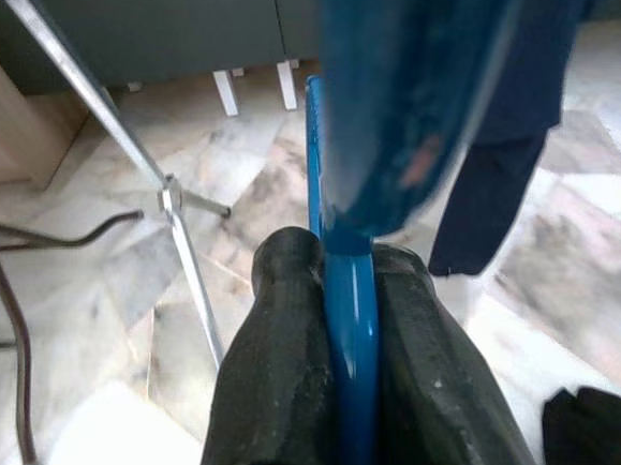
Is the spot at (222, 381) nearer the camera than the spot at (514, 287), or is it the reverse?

spot at (222, 381)

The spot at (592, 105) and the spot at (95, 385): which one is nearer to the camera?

spot at (95, 385)

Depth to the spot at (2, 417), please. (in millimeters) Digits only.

849

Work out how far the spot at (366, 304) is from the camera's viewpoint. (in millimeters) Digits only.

69

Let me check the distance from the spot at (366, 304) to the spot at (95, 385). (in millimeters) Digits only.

952

